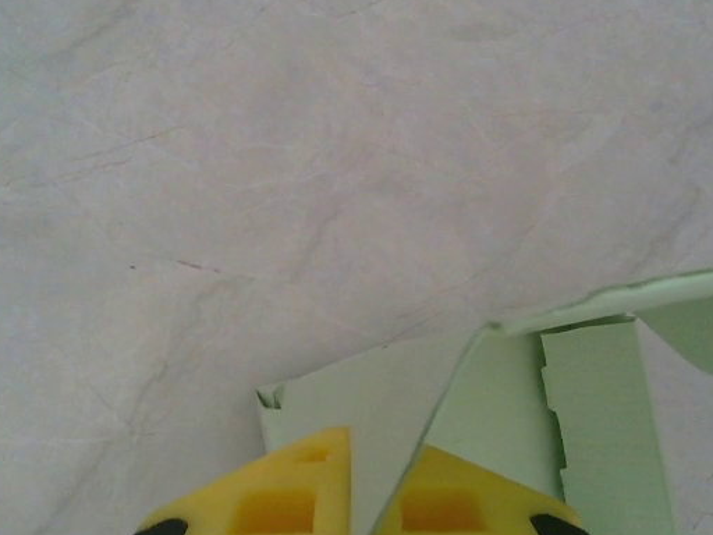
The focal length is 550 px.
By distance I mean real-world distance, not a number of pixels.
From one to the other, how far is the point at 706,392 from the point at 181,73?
306mm

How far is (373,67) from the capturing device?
0.880ft

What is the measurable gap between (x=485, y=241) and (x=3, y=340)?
210 millimetres

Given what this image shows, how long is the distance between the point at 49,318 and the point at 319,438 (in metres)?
0.168

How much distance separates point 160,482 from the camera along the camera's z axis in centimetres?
21.0

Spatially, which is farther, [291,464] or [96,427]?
[96,427]

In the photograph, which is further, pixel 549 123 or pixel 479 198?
pixel 549 123

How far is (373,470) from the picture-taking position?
0.075 m

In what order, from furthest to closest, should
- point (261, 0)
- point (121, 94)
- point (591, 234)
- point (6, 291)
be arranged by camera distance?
1. point (591, 234)
2. point (261, 0)
3. point (121, 94)
4. point (6, 291)

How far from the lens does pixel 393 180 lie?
0.853ft

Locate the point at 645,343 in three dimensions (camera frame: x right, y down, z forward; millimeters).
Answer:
(148, 39, 281)

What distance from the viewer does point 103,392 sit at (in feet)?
0.688

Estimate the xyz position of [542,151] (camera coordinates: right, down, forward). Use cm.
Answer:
(9.8, -6.1, 28.7)

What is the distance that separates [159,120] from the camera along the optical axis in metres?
0.235

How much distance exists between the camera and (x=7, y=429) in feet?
0.652

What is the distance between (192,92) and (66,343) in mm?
118

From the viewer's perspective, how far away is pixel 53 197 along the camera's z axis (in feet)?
0.712

